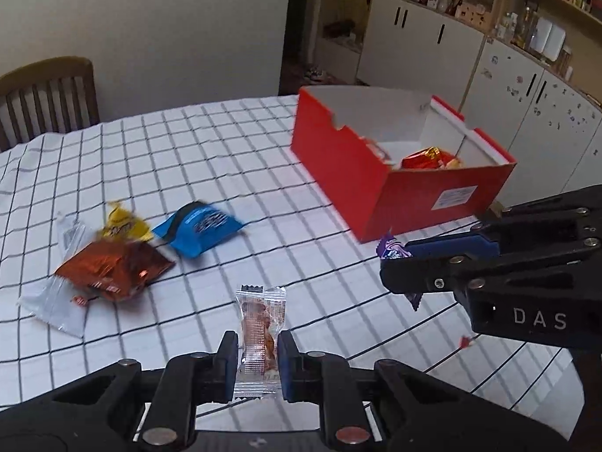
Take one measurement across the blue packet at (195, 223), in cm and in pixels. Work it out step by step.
True size ≈ 5.2 cm
Endpoints: (184, 206), (210, 247)
Apparent size = √((210 - 184)² + (247 - 206)²) = 49 px
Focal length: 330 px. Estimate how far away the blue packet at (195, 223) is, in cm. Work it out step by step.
Distance = focal length · true size / apparent size = 330 · 5.2 / 49 = 35.0 cm
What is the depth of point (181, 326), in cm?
29.1
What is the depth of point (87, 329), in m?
0.28
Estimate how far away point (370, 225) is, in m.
0.35
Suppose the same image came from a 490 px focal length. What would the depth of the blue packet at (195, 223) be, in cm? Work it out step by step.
Distance = focal length · true size / apparent size = 490 · 5.2 / 49 = 52.0 cm
